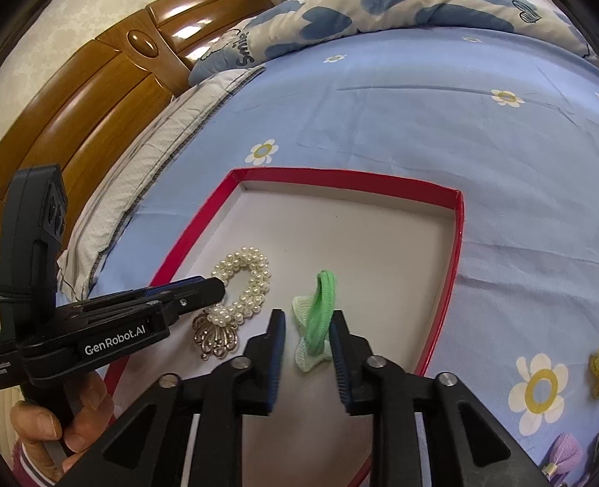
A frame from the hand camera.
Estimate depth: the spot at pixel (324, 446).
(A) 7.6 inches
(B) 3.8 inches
B
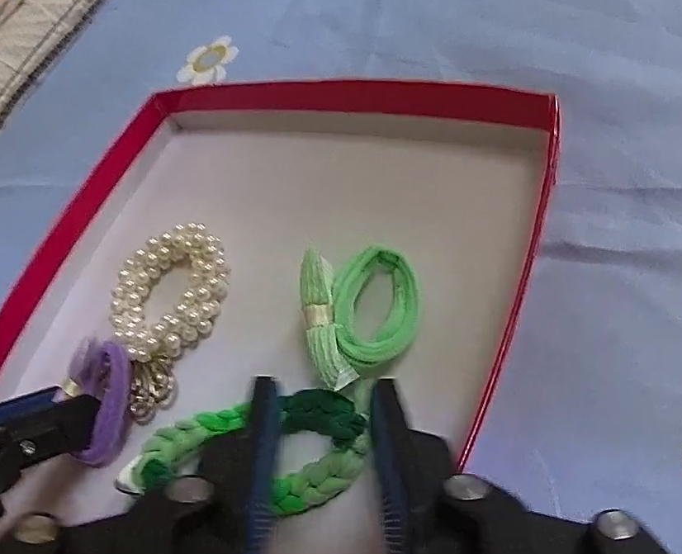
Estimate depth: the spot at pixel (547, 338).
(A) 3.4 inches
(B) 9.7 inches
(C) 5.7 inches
C
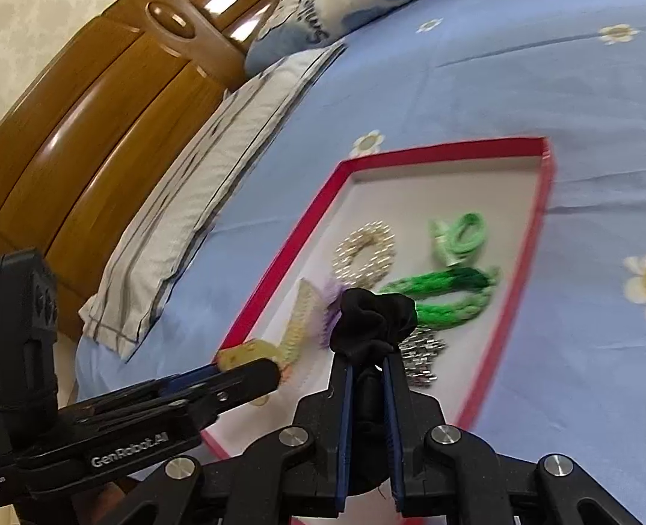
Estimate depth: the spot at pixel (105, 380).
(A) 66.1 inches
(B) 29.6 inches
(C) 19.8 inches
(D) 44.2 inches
C
